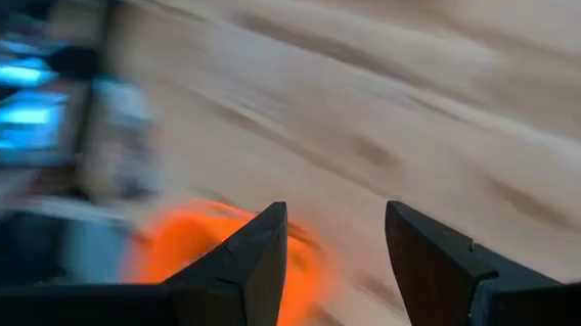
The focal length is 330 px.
Prompt: Now find how far the surface at column 27, row 194 is from the surface at column 234, row 55. I need it in inches.
Response: 15.4

Prompt: I want to know how far the surface at column 525, row 61 is from the camera. I need it in inches.
Response: 8.8

Prompt: Roughly how far is the surface at column 525, row 61 from the surface at column 146, row 125 in the actual scene? I need it in inches.
Response: 17.7

Prompt: How far back from the lens is the surface at column 397, row 17? I need it in inches.
Response: 10.9

Prompt: What's the spatial distance between the surface at column 397, row 17 and the surface at column 330, row 178? I need it in inches.
Response: 6.0

Prompt: From the camera's point of view, which is nearer: the surface at column 330, row 178 or the surface at column 27, row 194?
Response: surface at column 330, row 178

